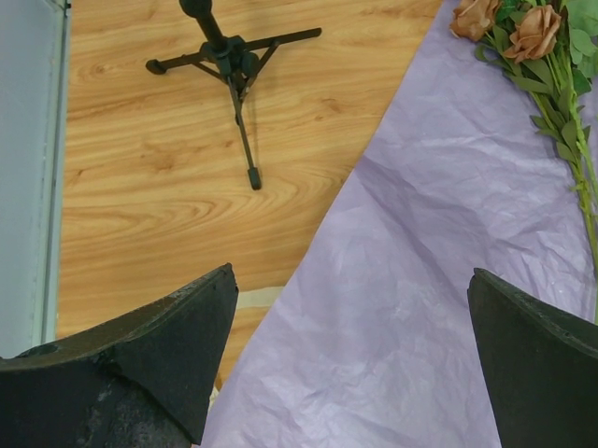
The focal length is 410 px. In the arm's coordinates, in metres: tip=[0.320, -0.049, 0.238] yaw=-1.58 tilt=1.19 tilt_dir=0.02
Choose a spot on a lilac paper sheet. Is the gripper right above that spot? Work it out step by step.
Lilac paper sheet: pixel (358, 375)
Where the gripper would land: (368, 315)
Error right in the picture ~ -0.008 m
Error up in the picture ~ -0.045 m
Picture right, in the arm's axes = (cos(yaw), sin(yaw)) = (cos(-1.58), sin(-1.58)) = (-0.009, -1.000)
Picture up, in the arm's axes = (-sin(yaw), cos(yaw)) = (1.000, -0.009)
Move = error right * picture right + error up * picture up = -0.008 * (-0.009, -1.000) + (-0.045) * (1.000, -0.009) = (-0.045, 0.008) m
New position = tip + move = (0.320, -0.049) + (-0.045, 0.008) = (0.275, -0.041) m
Length of the move = sqrt((-0.045)**2 + 0.008**2) = 0.046 m
Lined up (within 0.02 m)? 0.046 >= 0.02, so no
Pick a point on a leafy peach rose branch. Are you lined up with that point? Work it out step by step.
Leafy peach rose branch: pixel (556, 55)
Where the gripper would land: (368, 315)
Error right in the picture ~ 0.178 m
Error up in the picture ~ 0.239 m
Picture right, in the arm's axes = (cos(yaw), sin(yaw)) = (cos(-1.58), sin(-1.58)) = (-0.009, -1.000)
Picture up, in the arm's axes = (-sin(yaw), cos(yaw)) = (1.000, -0.009)
Move = error right * picture right + error up * picture up = 0.178 * (-0.009, -1.000) + 0.239 * (1.000, -0.009) = (0.237, -0.180) m
New position = tip + move = (0.320, -0.049) + (0.237, -0.180) = (0.557, -0.229) m
Length of the move = sqrt(0.237**2 + (-0.180)**2) = 0.298 m
Lined up (within 0.02 m)? 0.298 >= 0.02, so no
